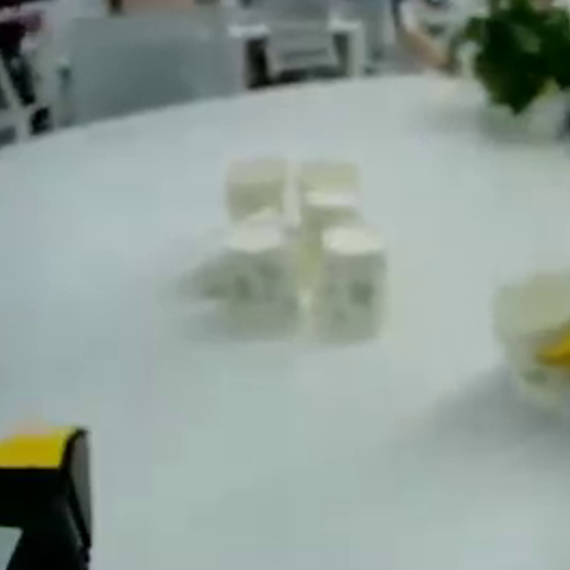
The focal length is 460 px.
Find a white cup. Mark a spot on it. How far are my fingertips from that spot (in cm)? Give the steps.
Where the fingertips would meet: at (327, 413), depth ≈ 12.4 cm
White cup: at (349, 289), depth ≈ 36.0 cm
Ahead = object depth − fingertip depth = 36.0 − 12.4 = 23.6 cm
Right of the fingertips ≈ 1.3 cm
Down from the fingertips ≈ -0.9 cm
Distance = √(ahead² + right² + down²) = √(23.6² + 1.3² + (-0.9)²) = 23.7 cm
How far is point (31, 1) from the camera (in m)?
2.117
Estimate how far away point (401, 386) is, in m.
0.338
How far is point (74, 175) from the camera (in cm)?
70.4
